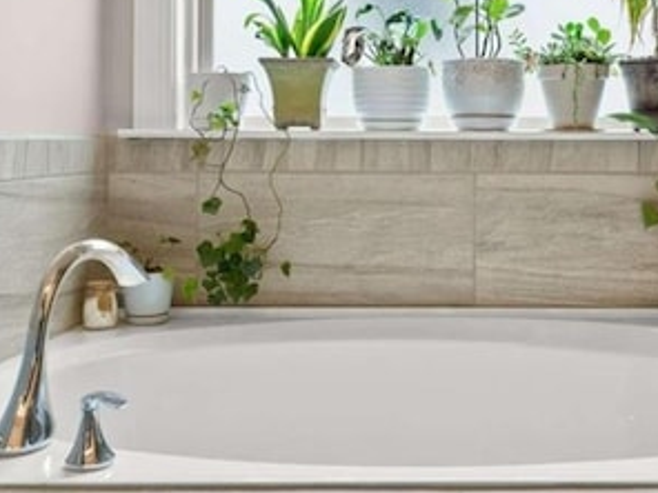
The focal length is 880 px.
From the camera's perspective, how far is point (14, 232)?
152cm

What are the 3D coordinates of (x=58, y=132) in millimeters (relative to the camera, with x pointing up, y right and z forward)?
(217, -495, 1705)

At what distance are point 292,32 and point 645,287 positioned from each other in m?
0.90

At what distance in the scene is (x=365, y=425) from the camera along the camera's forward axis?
1.64m

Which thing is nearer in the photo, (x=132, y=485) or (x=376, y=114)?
(x=132, y=485)

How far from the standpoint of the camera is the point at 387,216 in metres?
1.79

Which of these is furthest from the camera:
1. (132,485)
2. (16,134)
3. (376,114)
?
(376,114)

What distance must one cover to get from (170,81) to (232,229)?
0.35 metres

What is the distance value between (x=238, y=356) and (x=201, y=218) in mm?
352

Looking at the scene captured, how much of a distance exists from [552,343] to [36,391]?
2.96 feet

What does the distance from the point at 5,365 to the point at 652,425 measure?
1.06 meters

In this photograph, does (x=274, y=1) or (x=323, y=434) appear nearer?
(x=323, y=434)

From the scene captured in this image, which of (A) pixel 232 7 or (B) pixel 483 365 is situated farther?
(A) pixel 232 7

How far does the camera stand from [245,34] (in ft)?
6.50

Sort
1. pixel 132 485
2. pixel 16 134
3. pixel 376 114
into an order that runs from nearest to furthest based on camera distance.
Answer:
pixel 132 485 → pixel 16 134 → pixel 376 114

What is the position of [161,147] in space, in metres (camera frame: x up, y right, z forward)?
(0.21, -0.34, 1.86)

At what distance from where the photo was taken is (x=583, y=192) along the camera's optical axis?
174cm

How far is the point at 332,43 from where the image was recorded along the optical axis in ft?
5.89

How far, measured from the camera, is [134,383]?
1562 millimetres

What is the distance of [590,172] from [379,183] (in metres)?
0.43

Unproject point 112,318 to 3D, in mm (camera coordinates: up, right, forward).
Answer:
(-131, -401, 1755)

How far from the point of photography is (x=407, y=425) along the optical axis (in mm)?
1627

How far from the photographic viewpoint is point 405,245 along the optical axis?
5.89 feet
